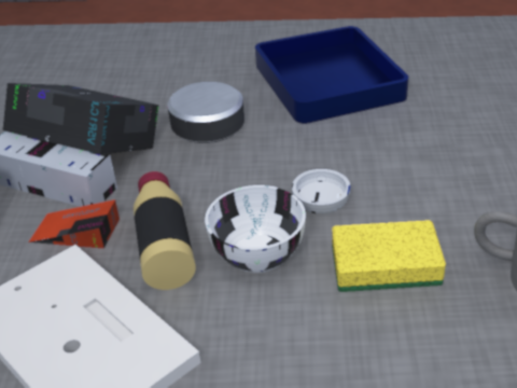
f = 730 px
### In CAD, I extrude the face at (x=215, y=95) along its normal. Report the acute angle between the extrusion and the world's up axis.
0°.

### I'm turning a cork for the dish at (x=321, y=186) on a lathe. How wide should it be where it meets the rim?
51 mm.

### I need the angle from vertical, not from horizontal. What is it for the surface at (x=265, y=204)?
16°.

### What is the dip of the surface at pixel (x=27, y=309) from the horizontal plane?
0°.

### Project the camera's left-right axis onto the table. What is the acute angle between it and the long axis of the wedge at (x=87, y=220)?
11°.

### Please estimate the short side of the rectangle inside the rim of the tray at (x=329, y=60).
137 mm.

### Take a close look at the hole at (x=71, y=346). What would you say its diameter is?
13 mm.

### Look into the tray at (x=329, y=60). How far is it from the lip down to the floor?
23 mm.

